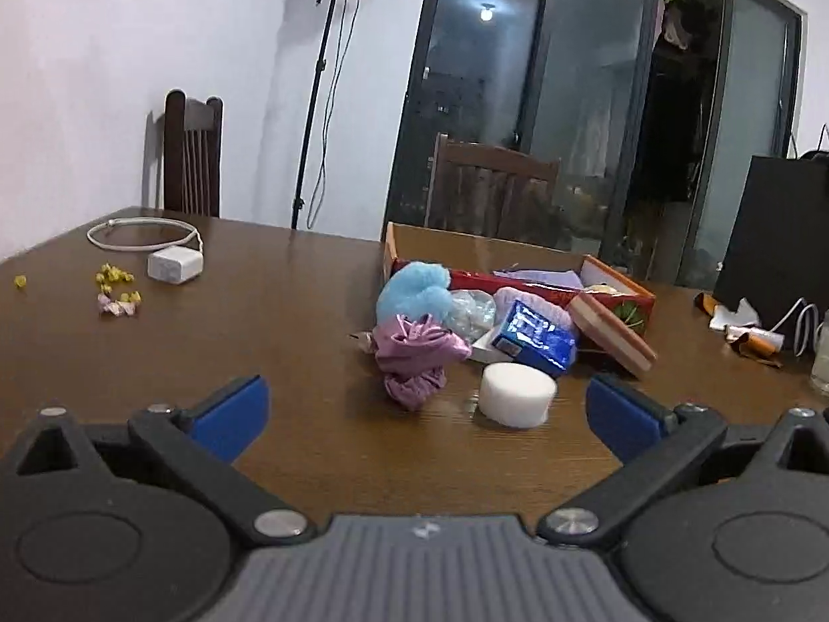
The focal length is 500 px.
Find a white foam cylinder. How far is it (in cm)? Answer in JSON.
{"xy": [514, 393], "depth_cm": 36.8}
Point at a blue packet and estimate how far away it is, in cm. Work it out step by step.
Location: (529, 339)
Edge pixels: (503, 322), (571, 364)
Apparent size = √((571 - 503)² + (364 - 322)²) = 80 px
True size ≈ 7.7 cm
Depth = focal length · true size / apparent size = 500 · 7.7 / 80 = 48.1 cm
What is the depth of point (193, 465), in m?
0.072
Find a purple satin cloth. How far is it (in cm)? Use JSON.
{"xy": [414, 354], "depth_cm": 35.8}
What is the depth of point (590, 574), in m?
0.049
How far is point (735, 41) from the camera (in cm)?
227.7
